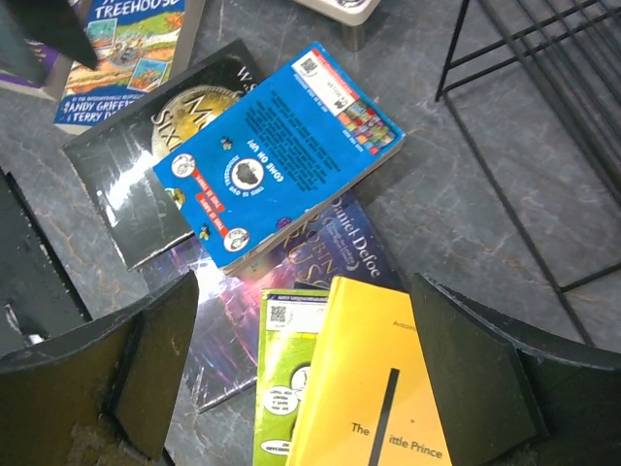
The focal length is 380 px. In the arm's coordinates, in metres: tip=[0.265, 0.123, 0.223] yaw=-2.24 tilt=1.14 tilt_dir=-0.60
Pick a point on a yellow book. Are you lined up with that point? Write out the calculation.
Yellow book: at (370, 413)
Spot straight below the gripper: (331, 310)
Gap right in the picture ~ 0.025 m
Gap up in the picture ~ -0.070 m
Picture right, in the arm's axes = (cos(yaw), sin(yaw)) = (cos(-2.24), sin(-2.24)) = (-0.620, -0.784)
Picture up, in the arm's axes = (-sin(yaw), cos(yaw)) = (0.784, -0.620)
Move = gap right * picture right + gap up * picture up = 0.025 * (-0.620, -0.784) + (-0.070) * (0.784, -0.620) = (-0.070, 0.024) m
New position = tip + move = (0.265, 0.123) + (-0.070, 0.024) = (0.195, 0.147) m
Length of the move = sqrt((-0.070)**2 + 0.024**2) = 0.074 m
Lined up (within 0.02 m)? 0.074 >= 0.02, so no
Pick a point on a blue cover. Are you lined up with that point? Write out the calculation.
Blue cover: at (305, 133)
Spot straight below the gripper: (331, 310)
Gap right in the picture ~ -0.023 m
Gap up in the picture ~ 0.159 m
Picture right, in the arm's axes = (cos(yaw), sin(yaw)) = (cos(-2.24), sin(-2.24)) = (-0.620, -0.784)
Picture up, in the arm's axes = (-sin(yaw), cos(yaw)) = (0.784, -0.620)
Move = gap right * picture right + gap up * picture up = -0.023 * (-0.620, -0.784) + 0.159 * (0.784, -0.620) = (0.139, -0.081) m
New position = tip + move = (0.265, 0.123) + (0.139, -0.081) = (0.404, 0.042) m
Length of the move = sqrt(0.139**2 + (-0.081)**2) = 0.161 m
Lined up (within 0.02 m)? 0.161 >= 0.02, so no
